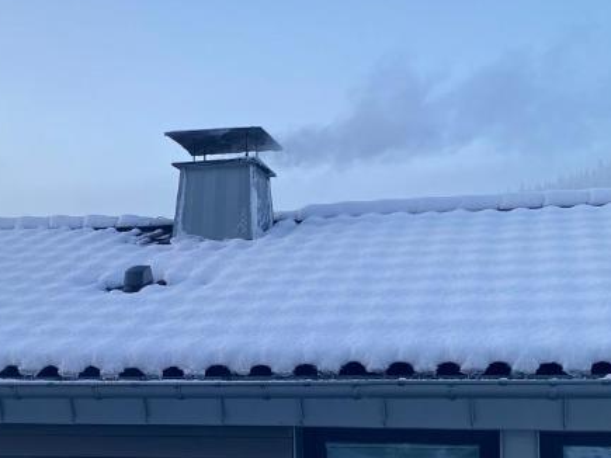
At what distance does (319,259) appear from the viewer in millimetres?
6424

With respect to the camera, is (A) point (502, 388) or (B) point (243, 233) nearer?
(A) point (502, 388)

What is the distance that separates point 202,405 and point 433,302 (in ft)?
4.96

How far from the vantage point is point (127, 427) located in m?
5.16

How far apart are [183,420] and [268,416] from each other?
52 centimetres

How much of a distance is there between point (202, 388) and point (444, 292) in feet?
5.50

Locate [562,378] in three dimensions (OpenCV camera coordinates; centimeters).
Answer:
(124, 74, 414)

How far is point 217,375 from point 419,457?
1.44 m

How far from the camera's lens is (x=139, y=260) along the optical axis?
6958 millimetres

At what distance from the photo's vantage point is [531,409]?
4.49 m

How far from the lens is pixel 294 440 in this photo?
496 centimetres

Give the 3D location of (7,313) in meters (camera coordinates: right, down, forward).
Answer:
(-2.05, 0.58, 5.56)

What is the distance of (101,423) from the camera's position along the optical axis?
4945 millimetres

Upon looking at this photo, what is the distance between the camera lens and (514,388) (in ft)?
14.0

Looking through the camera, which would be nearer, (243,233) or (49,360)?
(49,360)

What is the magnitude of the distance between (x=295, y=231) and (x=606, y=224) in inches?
99.4

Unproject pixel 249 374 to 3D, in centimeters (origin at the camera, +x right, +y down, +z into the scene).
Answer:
(-31, 79, 445)

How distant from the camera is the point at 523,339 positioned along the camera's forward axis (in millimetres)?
4369

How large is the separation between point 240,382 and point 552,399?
1.65 meters

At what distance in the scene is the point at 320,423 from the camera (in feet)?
15.4
